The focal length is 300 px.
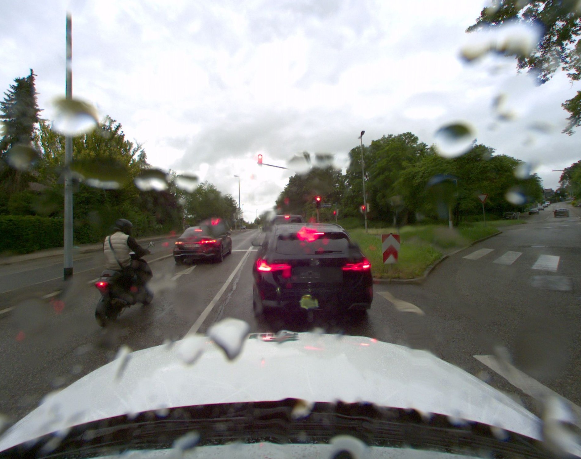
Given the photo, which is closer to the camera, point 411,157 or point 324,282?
point 324,282

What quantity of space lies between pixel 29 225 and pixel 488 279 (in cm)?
2244

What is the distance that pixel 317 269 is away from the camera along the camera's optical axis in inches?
170

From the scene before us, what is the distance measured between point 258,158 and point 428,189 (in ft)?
34.9

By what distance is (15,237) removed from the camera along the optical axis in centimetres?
1593

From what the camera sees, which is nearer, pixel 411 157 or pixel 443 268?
pixel 443 268

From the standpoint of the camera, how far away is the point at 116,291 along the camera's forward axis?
4554 mm

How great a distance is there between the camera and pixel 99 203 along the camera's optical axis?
24.3 meters

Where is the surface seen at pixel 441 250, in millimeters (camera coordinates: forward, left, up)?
(13022, -6253, -845)

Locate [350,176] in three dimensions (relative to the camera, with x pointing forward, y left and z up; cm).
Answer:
(5118, -1004, 892)

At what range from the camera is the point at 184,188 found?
69804mm

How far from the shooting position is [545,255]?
11195mm

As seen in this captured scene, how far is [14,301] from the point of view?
548 centimetres

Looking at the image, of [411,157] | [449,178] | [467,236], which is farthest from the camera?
[411,157]

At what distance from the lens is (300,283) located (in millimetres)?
4278

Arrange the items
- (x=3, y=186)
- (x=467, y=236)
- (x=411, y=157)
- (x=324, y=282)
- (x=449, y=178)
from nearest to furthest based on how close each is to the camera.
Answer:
(x=324, y=282) < (x=467, y=236) < (x=449, y=178) < (x=3, y=186) < (x=411, y=157)

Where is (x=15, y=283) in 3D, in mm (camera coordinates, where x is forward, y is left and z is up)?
(8031, 7828, -1526)

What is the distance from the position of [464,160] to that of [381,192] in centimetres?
2512

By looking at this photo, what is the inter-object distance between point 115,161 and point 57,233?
27.2 ft

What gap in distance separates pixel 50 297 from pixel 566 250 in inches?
665

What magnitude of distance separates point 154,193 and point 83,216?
15.0 meters

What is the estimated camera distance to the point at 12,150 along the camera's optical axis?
22.5 metres

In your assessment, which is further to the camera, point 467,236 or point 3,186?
point 3,186
